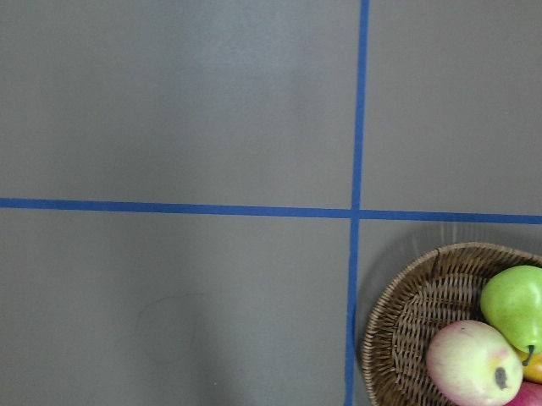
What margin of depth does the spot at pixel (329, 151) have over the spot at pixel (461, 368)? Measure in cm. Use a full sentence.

The distance from the camera to the spot at pixel (329, 151) exceeds that to the spot at pixel (461, 368) by 7.1 cm.

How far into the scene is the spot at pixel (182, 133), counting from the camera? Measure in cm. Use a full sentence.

From where the picture was taken, the spot at pixel (182, 133) is about 42.2 cm away.

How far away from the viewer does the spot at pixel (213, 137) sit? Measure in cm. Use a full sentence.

The depth of the spot at pixel (213, 137) is 42.5 cm.

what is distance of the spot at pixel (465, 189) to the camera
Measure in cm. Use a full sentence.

From the viewpoint of this photo, the spot at pixel (465, 189) is 44.8 cm away.

